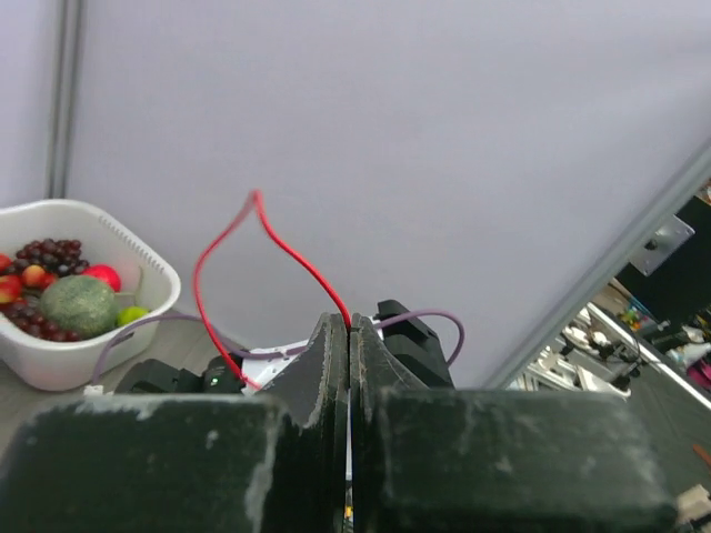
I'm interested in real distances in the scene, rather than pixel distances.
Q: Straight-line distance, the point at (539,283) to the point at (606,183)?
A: 8.0 inches
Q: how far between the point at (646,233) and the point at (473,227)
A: 10.7 inches
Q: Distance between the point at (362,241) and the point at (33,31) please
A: 25.7 inches
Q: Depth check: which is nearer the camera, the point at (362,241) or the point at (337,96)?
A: The point at (337,96)
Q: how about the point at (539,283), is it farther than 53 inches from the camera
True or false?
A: False
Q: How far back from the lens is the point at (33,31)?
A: 28.2 inches
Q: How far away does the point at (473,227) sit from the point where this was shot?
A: 30.1 inches
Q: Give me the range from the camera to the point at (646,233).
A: 27.6 inches
